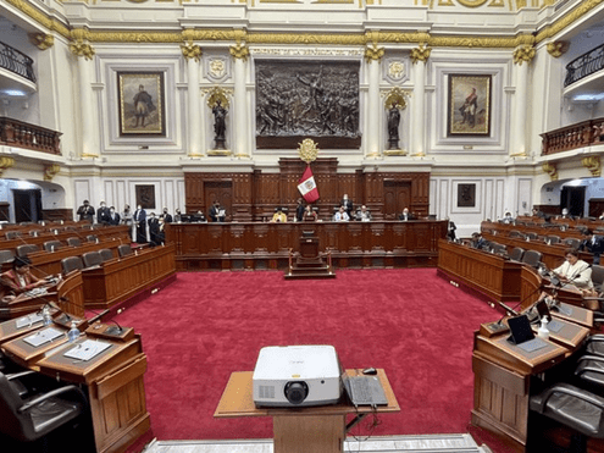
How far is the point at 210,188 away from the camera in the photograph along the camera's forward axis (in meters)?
13.6

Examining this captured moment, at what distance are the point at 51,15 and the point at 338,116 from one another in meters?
10.4

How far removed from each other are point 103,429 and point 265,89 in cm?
1258

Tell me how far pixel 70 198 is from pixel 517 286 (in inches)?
580

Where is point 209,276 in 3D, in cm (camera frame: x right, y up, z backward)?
(-215, -117, -857)

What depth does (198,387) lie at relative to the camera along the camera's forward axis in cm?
357

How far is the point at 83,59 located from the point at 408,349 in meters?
15.1

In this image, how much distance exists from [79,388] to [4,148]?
11.2 m

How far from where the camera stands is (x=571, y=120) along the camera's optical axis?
1291cm

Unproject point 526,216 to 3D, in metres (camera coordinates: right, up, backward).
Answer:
(7.93, 0.34, -12.26)

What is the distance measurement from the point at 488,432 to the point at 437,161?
40.6 ft

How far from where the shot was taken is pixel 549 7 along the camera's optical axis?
12.3 m

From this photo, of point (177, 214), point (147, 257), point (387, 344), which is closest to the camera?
point (387, 344)

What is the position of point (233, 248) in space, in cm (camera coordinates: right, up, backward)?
(-174, -56, -937)

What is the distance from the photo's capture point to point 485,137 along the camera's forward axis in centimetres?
1374

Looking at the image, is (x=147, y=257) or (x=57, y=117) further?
(x=57, y=117)

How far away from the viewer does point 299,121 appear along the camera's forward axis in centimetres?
1347

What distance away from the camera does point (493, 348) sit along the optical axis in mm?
2552

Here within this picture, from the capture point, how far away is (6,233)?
797 centimetres

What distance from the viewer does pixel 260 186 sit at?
44.3 ft

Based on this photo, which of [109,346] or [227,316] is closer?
[109,346]

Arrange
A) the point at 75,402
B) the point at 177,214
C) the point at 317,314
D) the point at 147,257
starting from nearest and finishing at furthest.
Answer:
the point at 75,402 < the point at 317,314 < the point at 147,257 < the point at 177,214

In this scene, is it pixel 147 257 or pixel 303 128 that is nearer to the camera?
pixel 147 257
